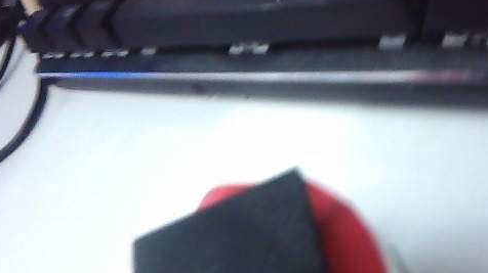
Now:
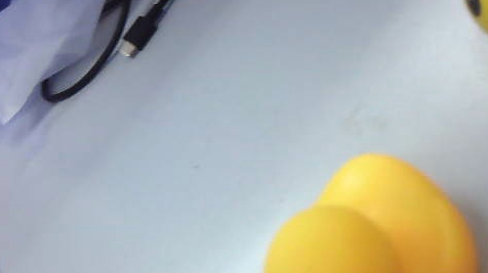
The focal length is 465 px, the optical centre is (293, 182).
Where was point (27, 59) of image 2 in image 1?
out of view
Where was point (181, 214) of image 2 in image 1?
out of view
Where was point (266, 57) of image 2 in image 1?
out of view
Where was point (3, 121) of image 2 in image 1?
out of view
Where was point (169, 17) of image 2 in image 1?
out of view
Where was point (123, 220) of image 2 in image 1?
out of view
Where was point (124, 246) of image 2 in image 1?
out of view
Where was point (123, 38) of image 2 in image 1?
out of view
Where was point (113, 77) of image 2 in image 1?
out of view
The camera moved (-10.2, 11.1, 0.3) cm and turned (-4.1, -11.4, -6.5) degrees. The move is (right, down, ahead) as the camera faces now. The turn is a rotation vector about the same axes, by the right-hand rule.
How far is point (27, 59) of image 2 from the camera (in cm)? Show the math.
Same point in image 1: out of view, so can't triangulate
Depth by eye ≈ 28.1 cm
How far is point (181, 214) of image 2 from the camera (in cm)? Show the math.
Same point in image 1: out of view, so can't triangulate
Depth by eye ≈ 18.2 cm
